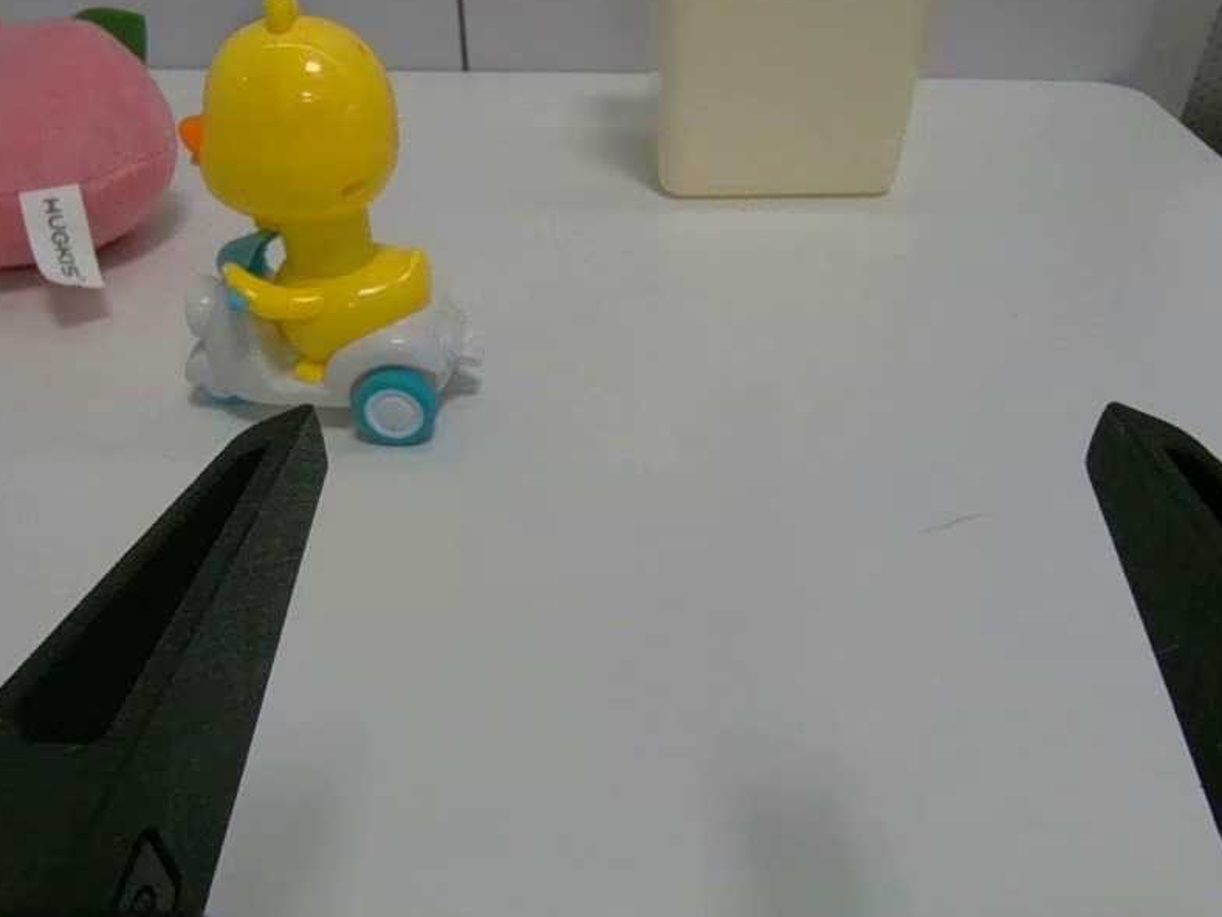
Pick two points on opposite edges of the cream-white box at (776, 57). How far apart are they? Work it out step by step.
Actual span ≈ 11.2 cm
Opposite edges: (660, 57), (923, 57)
Span in pixels = 923 − 660 = 263 px
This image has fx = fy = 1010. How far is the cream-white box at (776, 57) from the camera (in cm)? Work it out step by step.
Distance from the camera = focal length × actual span / span in pixels = 1010 × 11.2 / 263 = 43.0 cm
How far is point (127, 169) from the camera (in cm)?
38.2
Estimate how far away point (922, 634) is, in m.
0.251
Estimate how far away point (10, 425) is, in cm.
32.3
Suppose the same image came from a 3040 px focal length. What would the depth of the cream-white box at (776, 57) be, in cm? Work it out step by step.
Distance from the camera = focal length × actual span / span in pixels = 3040 × 11.2 / 263 = 129.5 cm
